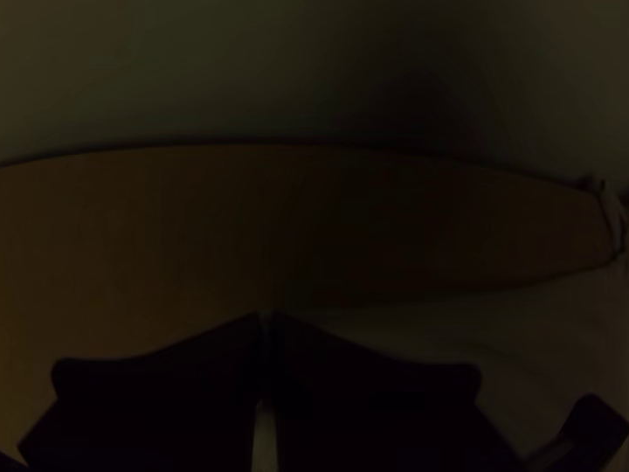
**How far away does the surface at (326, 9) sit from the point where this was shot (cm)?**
12.1 centimetres

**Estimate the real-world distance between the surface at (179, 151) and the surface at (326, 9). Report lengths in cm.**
11.5 centimetres

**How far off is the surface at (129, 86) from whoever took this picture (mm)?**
138 millimetres

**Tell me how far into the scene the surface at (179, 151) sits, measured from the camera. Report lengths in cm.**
15.8 centimetres

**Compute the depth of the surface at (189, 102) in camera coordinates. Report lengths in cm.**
16.0 centimetres

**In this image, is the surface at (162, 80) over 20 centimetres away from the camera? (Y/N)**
N

